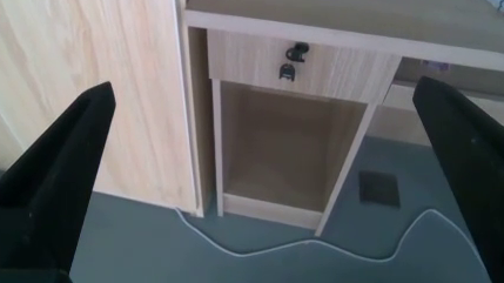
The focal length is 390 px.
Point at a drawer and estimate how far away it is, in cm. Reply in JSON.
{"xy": [342, 73], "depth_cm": 59.9}
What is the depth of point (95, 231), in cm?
102.6
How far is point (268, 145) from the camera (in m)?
1.071
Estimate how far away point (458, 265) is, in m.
0.995
